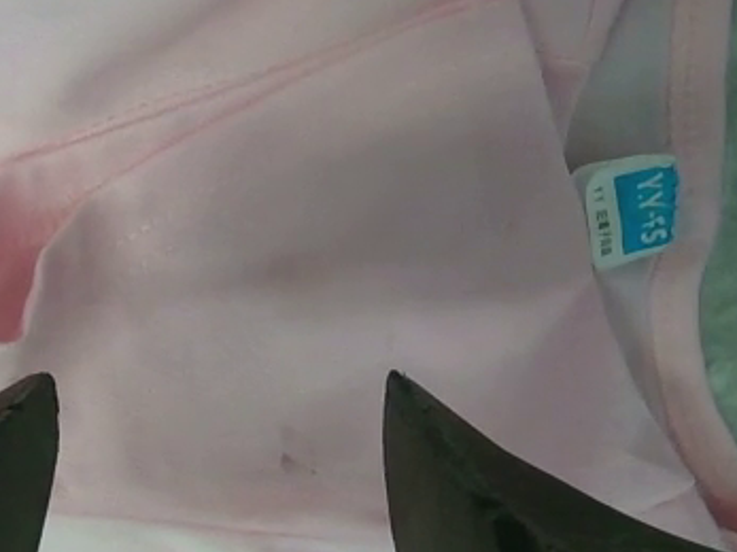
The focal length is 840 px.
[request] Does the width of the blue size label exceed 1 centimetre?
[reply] Yes.
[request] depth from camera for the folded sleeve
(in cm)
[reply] 19.8 centimetres.
